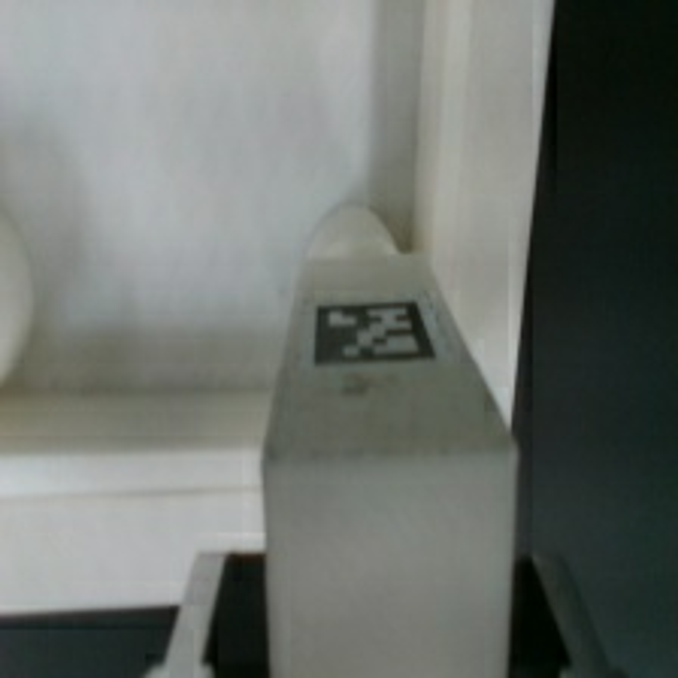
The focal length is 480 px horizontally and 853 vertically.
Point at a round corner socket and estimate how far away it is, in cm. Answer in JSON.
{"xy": [343, 231], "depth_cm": 14.5}
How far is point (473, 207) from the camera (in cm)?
12.9
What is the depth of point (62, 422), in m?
0.146
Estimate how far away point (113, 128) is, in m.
0.142
